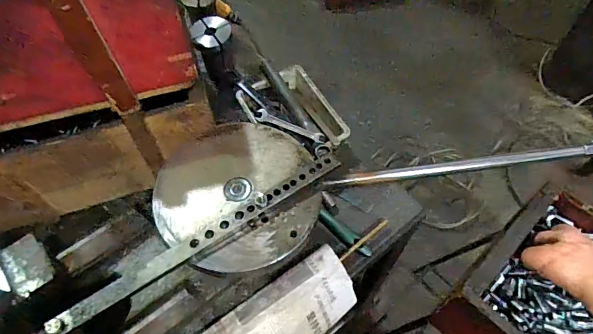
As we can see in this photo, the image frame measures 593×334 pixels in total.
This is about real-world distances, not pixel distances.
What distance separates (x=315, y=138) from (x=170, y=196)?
0.251 metres

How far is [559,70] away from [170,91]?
159.6cm

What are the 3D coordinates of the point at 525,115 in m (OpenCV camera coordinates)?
(0.875, -0.197, 1.514)

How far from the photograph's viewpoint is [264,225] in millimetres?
432

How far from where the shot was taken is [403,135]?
1.666 m

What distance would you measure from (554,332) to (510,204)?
39.97 inches

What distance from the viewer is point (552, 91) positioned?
1.556 m

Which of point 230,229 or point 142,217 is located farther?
point 142,217

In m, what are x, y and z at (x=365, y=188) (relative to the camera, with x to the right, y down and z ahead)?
(0.106, 0.034, 0.610)

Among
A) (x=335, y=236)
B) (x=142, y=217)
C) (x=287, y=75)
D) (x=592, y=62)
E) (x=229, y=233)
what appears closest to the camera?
(x=229, y=233)

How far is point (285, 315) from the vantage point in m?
0.498

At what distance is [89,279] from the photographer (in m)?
0.444

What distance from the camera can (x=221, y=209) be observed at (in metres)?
0.443

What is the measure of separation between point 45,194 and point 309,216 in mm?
371

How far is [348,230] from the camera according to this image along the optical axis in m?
0.573

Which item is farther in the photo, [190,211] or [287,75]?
[287,75]

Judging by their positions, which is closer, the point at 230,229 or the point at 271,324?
the point at 230,229

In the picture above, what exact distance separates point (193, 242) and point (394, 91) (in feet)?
4.555

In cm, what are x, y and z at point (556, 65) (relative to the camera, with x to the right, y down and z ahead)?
(100.5, -39.1, 153.1)

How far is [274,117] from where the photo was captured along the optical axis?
63.7cm

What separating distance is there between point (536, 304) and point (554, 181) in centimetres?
108.0

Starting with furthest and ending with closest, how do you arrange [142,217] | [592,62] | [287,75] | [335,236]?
[592,62] > [287,75] > [335,236] > [142,217]

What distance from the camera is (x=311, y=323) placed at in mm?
514
